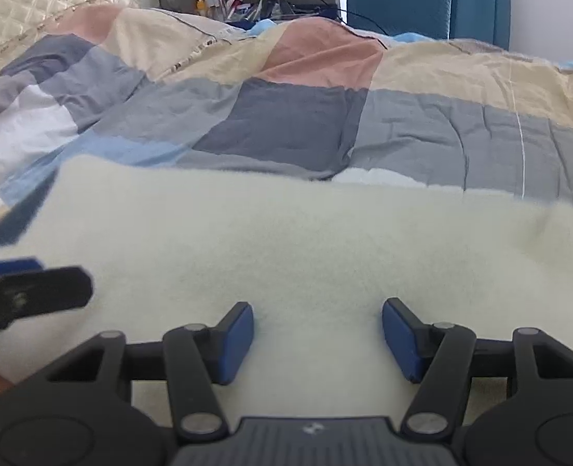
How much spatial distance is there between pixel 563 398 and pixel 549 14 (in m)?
2.119

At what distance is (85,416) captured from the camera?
5.5 centimetres

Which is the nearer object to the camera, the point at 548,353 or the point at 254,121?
the point at 548,353

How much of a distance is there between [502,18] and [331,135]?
172.4 cm

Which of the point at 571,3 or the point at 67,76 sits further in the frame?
the point at 571,3

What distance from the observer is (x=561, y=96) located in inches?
14.58

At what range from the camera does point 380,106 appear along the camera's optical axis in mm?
416

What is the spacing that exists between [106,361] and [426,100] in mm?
431

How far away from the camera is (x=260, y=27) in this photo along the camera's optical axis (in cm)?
69.4

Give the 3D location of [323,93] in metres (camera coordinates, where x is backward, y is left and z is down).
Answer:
(-0.455, -0.044, -0.173)

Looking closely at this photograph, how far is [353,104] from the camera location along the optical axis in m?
0.428

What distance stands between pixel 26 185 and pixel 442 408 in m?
0.531

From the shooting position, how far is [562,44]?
1.420 meters

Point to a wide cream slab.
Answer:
(310, 237)

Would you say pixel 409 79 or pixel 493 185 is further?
pixel 409 79

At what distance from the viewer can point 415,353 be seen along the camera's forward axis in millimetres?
94

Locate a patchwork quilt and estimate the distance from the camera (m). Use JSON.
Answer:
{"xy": [289, 117], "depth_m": 0.429}

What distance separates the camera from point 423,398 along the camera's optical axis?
6.4 centimetres

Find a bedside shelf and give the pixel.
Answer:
(309, 10)

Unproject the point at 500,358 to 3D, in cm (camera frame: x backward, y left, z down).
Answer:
(-8.1, -5.2, 3.2)
